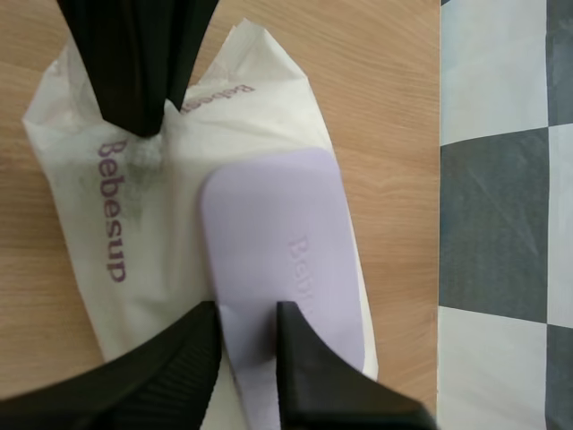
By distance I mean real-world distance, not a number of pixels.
Euclidean distance pixel <148, 86> to pixel <457, 284>: 30.5 cm
pixel <21, 19> distance from viewpoint: 15.2 cm
est. distance pixel <58, 149> to pixel <227, 288>: 7.7 cm
pixel <225, 94> depth estimate: 13.0 cm
